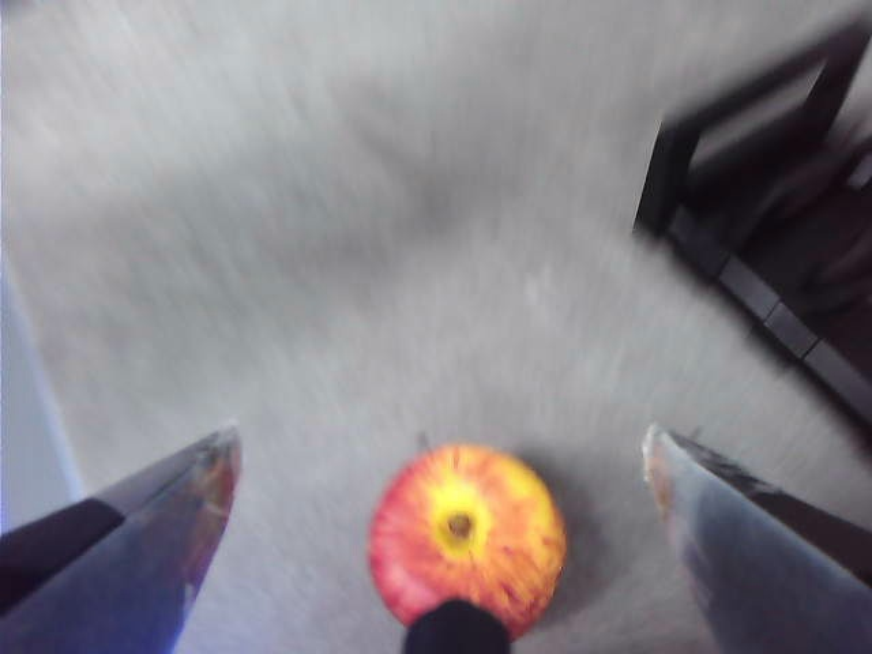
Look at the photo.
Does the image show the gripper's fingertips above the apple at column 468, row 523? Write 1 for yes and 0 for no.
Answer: 1.
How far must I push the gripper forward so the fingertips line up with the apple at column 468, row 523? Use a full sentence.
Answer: Looking down the gripper's axis, the fingertips are behind the apple at column 468, row 523 by 54 mm.
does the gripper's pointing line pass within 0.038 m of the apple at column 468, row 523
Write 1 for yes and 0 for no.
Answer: 0
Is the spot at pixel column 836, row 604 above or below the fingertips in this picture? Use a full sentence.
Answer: The spot at pixel column 836, row 604 appears below the fingertips in the picture.
